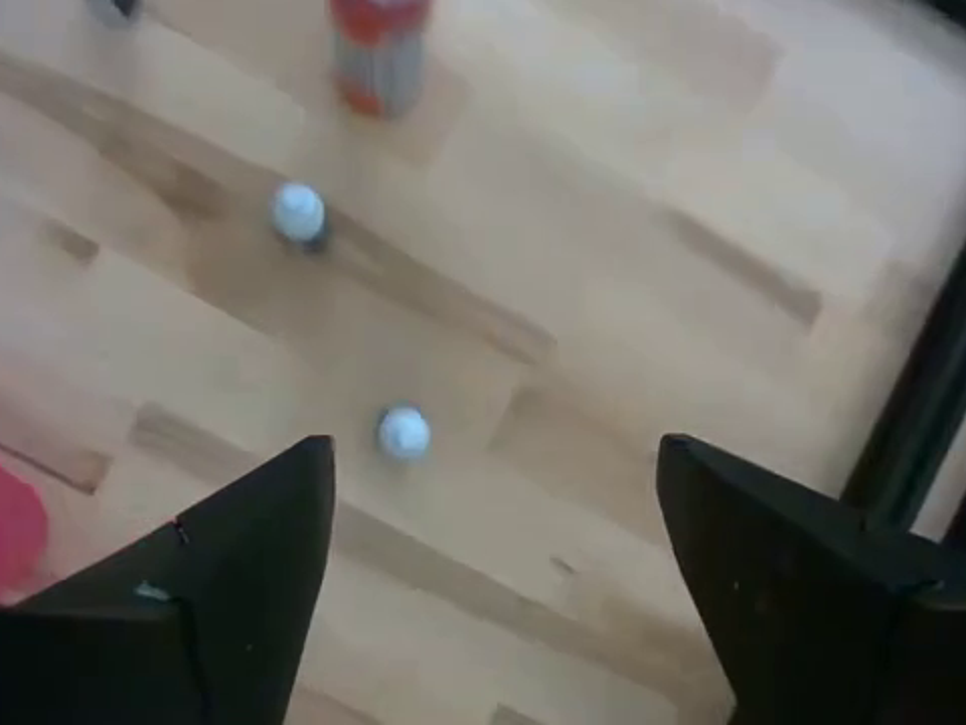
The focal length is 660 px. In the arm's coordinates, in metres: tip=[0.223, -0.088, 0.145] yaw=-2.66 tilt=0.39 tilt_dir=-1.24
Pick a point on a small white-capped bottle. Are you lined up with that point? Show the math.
Small white-capped bottle: at (401, 431)
Going straight down, the gripper lands at: (452, 417)
Error right in the image ≈ -0.022 m
Error up in the image ≈ -0.005 m
Image right, in the arm's axes = (cos(yaw), sin(yaw)) = (cos(-2.66), sin(-2.66)) = (-0.886, -0.463)
Image up, in the arm's axes = (-sin(yaw), cos(yaw)) = (0.463, -0.886)
Move = error right × image right + error up × image up = -0.022 × (-0.886, -0.463) + (-0.005) × (0.463, -0.886) = (0.017, 0.015) m
Goal = tip + move = (0.223, -0.088) + (0.017, 0.015) = (0.240, -0.073) m
Distance to move = √(0.017² + 0.015²) = 0.023 m
Lined up (within 0.02 m)? 0.023 ≥ 0.02, so no
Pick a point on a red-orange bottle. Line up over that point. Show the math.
Red-orange bottle: at (381, 57)
Going straight down, the gripper lands at: (452, 417)
Error right in the image ≈ -0.028 m
Error up in the image ≈ 0.126 m
Image right, in the arm's axes = (cos(yaw), sin(yaw)) = (cos(-2.66), sin(-2.66)) = (-0.886, -0.463)
Image up, in the arm's axes = (-sin(yaw), cos(yaw)) = (0.463, -0.886)
Move = error right × image right + error up × image up = -0.028 × (-0.886, -0.463) + 0.126 × (0.463, -0.886) = (0.083, -0.099) m
Goal = tip + move = (0.223, -0.088) + (0.083, -0.099) = (0.306, -0.187) m
Distance to move = √(0.083² + (-0.099)²) = 0.129 m
Lined up already (within 0.02 m)? 0.129 ≥ 0.02, so no
